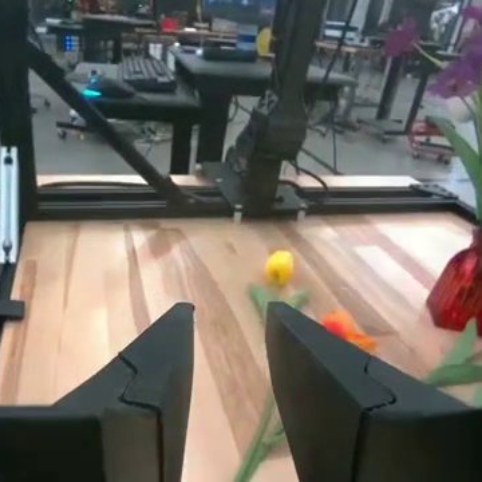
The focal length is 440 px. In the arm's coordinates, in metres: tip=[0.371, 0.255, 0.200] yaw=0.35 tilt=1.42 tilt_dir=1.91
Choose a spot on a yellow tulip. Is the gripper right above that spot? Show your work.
Yellow tulip: at (281, 261)
Spot straight below the gripper: below the image
Error right in the image ≈ 0.116 m
Error up in the image ≈ 0.354 m
Image right, in the arm's axes = (cos(yaw), sin(yaw)) = (cos(0.35), sin(0.35)) = (0.939, 0.343)
Image up, in the arm's axes = (-sin(yaw), cos(yaw)) = (-0.343, 0.939)
Move = error right × image right + error up × image up = 0.116 × (0.939, 0.343) + 0.354 × (-0.343, 0.939) = (-0.012, 0.372) m
Target = tip + move = (0.371, 0.255) + (-0.012, 0.372) = (0.359, 0.627) m
Length of the move = √((-0.012)² + 0.372²) = 0.372 m
Lined up (within 0.02 m)? 0.372 ≥ 0.02, so no
